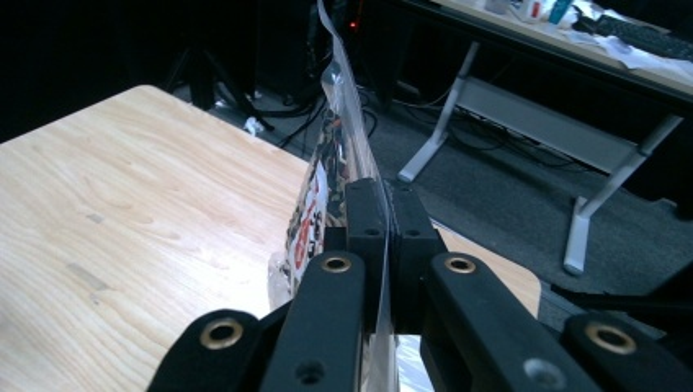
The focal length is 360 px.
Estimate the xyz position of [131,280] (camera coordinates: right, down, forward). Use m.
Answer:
(-0.254, 0.100, 0.418)

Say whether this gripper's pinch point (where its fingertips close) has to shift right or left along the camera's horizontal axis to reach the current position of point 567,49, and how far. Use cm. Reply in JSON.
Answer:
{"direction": "right", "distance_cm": 55.0}

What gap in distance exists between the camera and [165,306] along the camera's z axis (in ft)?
1.322

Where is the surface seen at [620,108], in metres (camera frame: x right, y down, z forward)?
(1.031, -0.328, 1.324)

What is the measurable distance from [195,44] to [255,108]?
0.379 meters

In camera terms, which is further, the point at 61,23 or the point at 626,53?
the point at 61,23

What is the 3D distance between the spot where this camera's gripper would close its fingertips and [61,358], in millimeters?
410

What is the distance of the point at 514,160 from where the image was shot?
1.759 m

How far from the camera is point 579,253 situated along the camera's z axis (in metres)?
1.348

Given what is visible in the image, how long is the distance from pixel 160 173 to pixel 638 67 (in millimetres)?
1057

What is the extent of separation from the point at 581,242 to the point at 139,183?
5.003ft

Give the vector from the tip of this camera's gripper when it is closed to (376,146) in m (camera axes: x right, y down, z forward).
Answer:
(0.136, -0.239, 1.559)

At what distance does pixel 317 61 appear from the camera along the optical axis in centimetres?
177.0

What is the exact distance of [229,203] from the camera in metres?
0.520

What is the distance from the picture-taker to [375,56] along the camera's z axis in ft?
5.772

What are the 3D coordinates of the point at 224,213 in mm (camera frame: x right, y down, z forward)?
(-172, 25, 506)

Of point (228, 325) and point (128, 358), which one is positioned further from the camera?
point (128, 358)

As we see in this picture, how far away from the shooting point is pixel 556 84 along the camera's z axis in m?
1.422

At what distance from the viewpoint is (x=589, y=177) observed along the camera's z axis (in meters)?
1.761

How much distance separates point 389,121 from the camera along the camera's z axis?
1829 millimetres

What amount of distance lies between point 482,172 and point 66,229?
1.569 m

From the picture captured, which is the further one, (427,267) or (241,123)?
(241,123)

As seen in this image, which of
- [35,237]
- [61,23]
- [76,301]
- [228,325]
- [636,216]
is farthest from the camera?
[636,216]

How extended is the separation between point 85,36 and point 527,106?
1.601 metres

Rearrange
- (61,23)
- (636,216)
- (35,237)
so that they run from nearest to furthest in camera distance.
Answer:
(35,237) < (61,23) < (636,216)

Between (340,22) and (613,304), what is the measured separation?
5.425 ft

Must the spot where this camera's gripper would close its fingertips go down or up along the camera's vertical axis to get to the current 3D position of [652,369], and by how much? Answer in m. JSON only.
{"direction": "down", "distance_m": 0.018}
